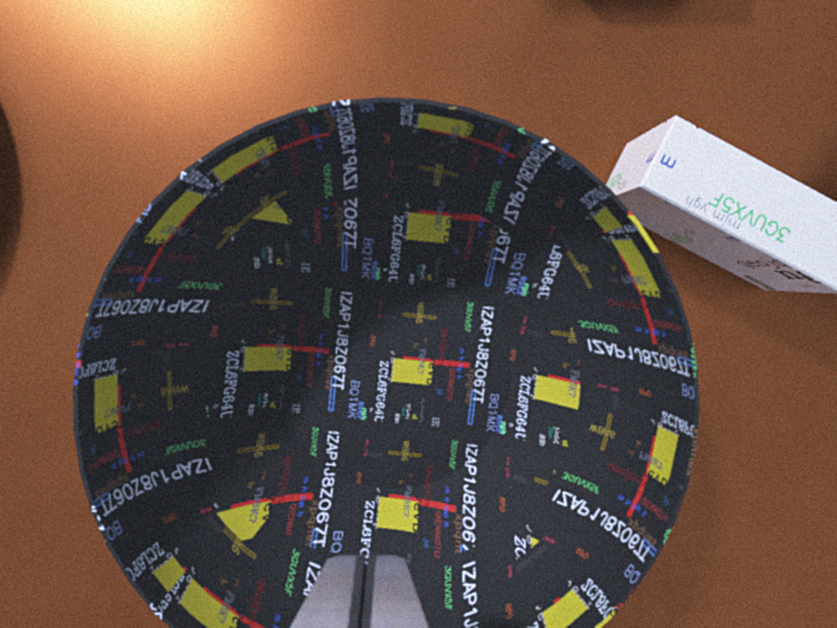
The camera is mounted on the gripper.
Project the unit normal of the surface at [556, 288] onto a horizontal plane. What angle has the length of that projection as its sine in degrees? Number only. 47
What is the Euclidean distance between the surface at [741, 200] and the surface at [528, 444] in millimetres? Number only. 128
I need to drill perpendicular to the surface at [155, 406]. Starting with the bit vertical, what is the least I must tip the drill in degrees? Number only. 60
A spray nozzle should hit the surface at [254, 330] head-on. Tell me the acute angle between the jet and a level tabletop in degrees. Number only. 54
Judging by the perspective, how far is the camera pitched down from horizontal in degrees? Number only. 85
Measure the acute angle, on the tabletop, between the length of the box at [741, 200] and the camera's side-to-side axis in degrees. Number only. 27
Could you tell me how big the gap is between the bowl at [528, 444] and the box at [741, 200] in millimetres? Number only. 26
